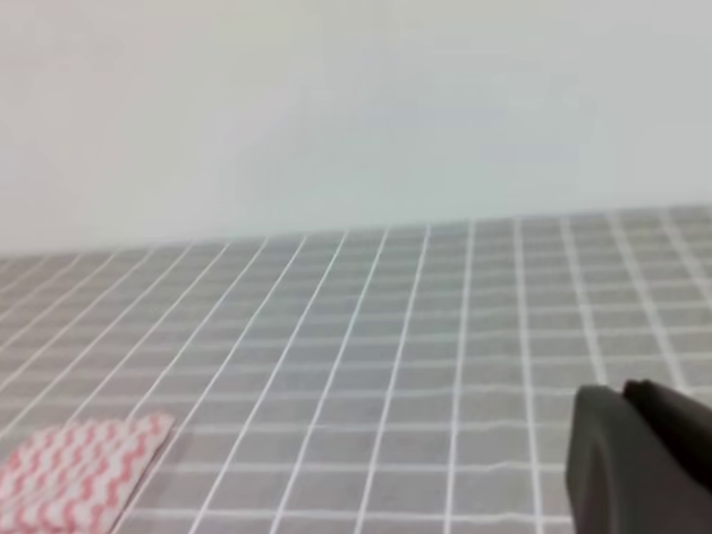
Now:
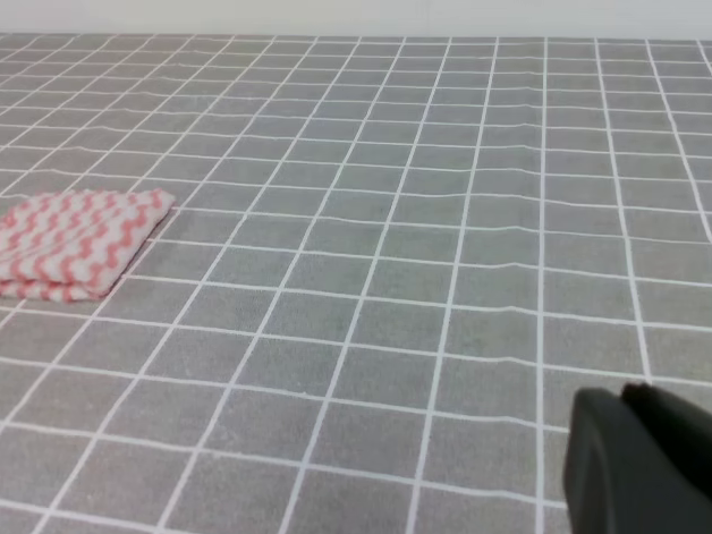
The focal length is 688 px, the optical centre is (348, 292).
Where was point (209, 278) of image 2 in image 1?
[208, 506]
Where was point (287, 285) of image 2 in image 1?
[286, 506]
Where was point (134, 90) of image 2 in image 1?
[134, 306]
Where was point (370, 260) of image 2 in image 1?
[366, 472]
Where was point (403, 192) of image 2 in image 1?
[394, 392]
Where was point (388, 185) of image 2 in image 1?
[379, 385]
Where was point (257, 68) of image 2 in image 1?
[250, 274]
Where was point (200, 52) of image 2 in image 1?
[196, 263]
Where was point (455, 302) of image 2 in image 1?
[455, 512]
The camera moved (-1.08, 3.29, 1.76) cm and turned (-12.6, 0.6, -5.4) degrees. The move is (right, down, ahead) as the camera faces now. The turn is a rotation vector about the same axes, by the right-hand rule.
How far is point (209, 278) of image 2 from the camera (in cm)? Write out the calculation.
Same point in image 1: (208, 506)
Lens distortion: small
With the camera's turn undone = (208, 506) rotated by (12.6, -0.6, 5.4) degrees = (194, 335)
Disparity in y = 335 - 278 = 57 px
Pixels from centre = 335 - 292 = 43 px
Depth = (focal length * move down - pixels from centre * move ahead) / disparity = (688 * 3.29 - 43 * 1.76) / 57 = (2263.52 - 75.68) / 57 = 2187.84 / 57 = 38.4 cm
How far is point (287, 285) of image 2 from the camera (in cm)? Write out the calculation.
Same point in image 1: (286, 506)
Lens distortion: small
With the camera's turn undone = (286, 506) rotated by (12.6, -0.6, 5.4) degrees = (269, 342)
Disparity in y = 342 - 285 = 57 px
Pixels from centre = 342 - 292 = 50 px
Depth = (focal length * move down - pixels from centre * move ahead) / disparity = (688 * 3.29 - 50 * 1.76) / 57 = (2263.52 - 88) / 57 = 2175.52 / 57 = 38.2 cm
